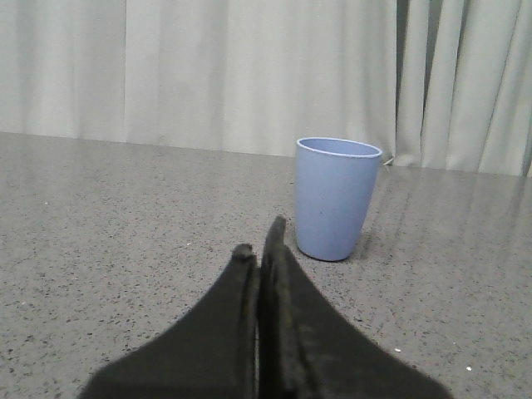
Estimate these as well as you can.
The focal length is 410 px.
| the matte light-blue tapered cup len (millimetres) | 123 |
| the matte light-blue tapered cup width (real) (millimetres) | 68 |
| greater camera distance (the pale pleated curtain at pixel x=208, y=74, the matte light-blue tapered cup) | pale pleated curtain |
